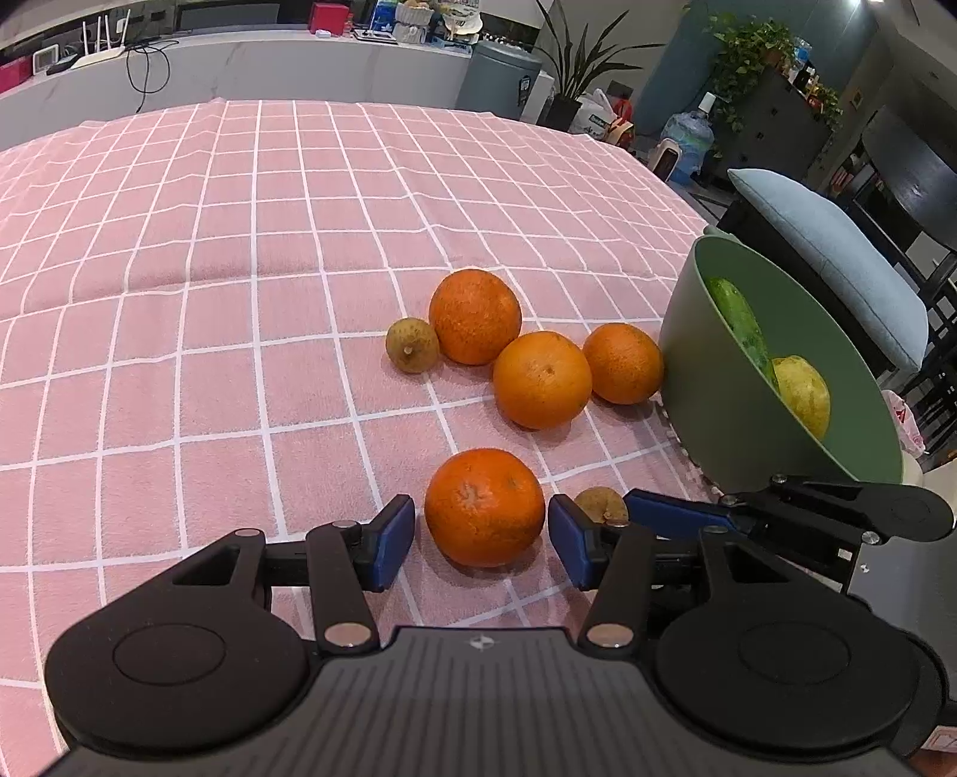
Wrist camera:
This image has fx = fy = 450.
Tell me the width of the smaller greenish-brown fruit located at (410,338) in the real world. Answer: 2.4 cm
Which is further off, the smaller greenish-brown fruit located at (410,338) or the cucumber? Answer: the cucumber
